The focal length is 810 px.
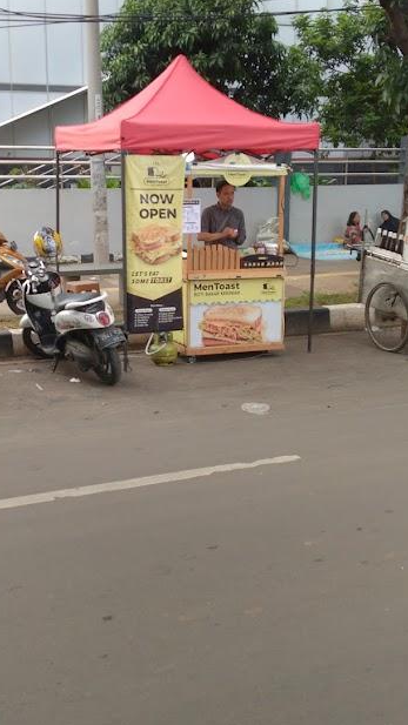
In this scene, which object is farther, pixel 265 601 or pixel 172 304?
pixel 172 304

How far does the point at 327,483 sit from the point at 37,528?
71.3 inches

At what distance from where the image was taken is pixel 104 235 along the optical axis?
1246 centimetres

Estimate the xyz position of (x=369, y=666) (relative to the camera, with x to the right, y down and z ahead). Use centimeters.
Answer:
(64, 118, 319)

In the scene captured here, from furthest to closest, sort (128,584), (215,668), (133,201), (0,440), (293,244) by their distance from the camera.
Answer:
(293,244), (133,201), (0,440), (128,584), (215,668)

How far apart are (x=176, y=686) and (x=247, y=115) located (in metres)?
6.62

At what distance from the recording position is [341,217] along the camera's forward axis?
18398 mm

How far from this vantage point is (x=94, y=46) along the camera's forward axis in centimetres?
1237

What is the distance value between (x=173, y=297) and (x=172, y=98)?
207 centimetres

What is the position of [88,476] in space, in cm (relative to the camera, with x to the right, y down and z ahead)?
(-73, 72, 516)

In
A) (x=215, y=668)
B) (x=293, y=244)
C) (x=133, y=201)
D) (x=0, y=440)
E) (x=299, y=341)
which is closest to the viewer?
(x=215, y=668)

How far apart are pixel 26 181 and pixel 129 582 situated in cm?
1315

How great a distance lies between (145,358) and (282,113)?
32.0 feet

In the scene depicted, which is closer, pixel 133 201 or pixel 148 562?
pixel 148 562

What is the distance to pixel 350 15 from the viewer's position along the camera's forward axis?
19.7 metres

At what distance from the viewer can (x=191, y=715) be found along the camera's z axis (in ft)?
9.49

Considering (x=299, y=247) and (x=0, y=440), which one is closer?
(x=0, y=440)

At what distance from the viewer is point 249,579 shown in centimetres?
385

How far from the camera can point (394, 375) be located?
8.05 m

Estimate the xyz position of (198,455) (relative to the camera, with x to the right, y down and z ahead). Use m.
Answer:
(-0.04, 0.64, 5.58)

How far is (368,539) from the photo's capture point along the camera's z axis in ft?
14.1

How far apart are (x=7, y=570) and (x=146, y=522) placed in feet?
2.83

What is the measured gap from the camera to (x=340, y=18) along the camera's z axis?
63.6 ft
